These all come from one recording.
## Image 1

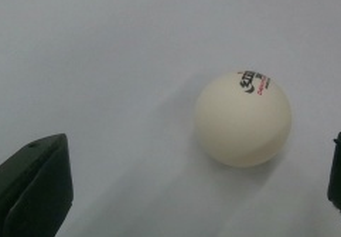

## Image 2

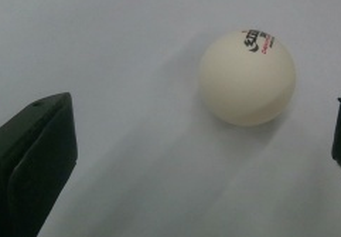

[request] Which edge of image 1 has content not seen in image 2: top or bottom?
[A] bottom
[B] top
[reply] B
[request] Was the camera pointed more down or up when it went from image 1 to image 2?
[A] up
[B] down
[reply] B
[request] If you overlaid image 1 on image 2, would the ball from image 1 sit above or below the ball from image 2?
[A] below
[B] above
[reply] A
